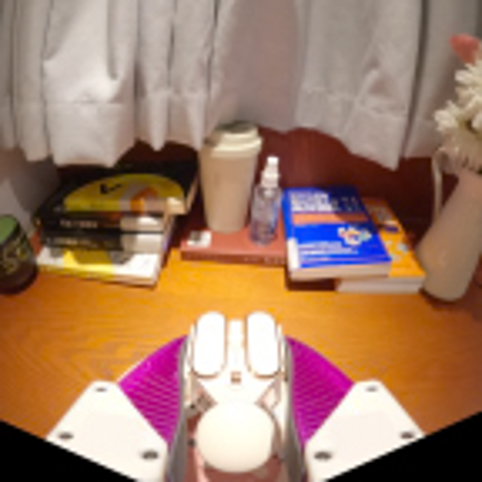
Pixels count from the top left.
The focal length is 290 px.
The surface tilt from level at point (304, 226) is 7°.
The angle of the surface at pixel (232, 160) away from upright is 8°.
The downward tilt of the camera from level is 40°.
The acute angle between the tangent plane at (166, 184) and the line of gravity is 87°.
